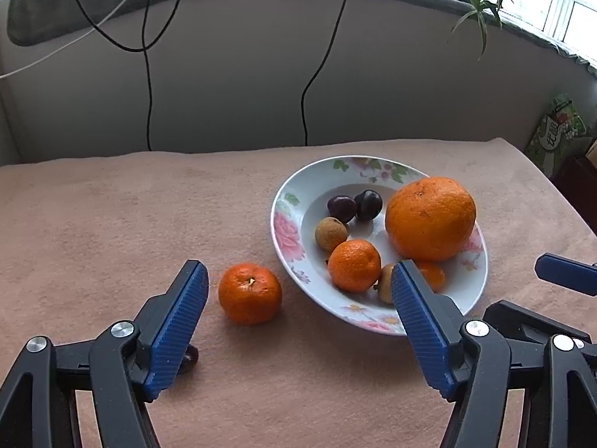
The width across the loose mandarin at (249, 293) works out to four centimetres.
The estimated depth of the floral plate at (473, 288) from the camera is twenty centimetres.
Looking at the green packet at (559, 132) and the loose mandarin at (249, 293), the camera sits closer to the loose mandarin.
